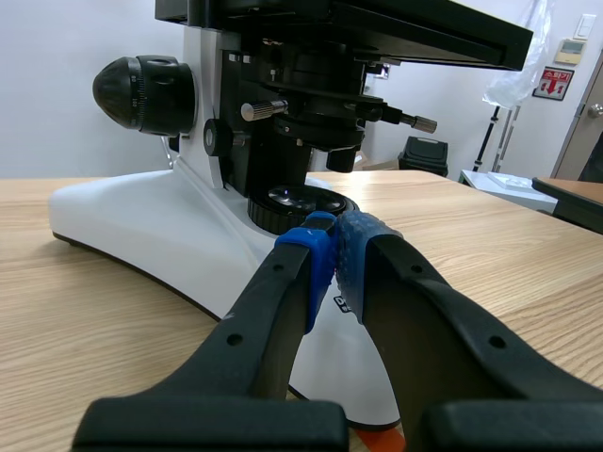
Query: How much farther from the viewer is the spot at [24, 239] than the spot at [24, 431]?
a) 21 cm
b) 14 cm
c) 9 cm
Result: b) 14 cm
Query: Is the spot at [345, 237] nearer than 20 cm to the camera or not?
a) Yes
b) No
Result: a) Yes
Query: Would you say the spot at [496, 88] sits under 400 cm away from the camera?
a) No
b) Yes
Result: b) Yes
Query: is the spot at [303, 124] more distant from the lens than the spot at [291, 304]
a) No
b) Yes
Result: b) Yes
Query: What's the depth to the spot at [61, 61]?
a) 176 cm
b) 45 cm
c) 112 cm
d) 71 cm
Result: c) 112 cm
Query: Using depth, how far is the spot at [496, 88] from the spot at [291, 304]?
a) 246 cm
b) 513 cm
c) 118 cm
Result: a) 246 cm
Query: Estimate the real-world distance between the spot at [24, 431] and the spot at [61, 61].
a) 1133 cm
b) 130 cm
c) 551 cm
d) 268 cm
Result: b) 130 cm
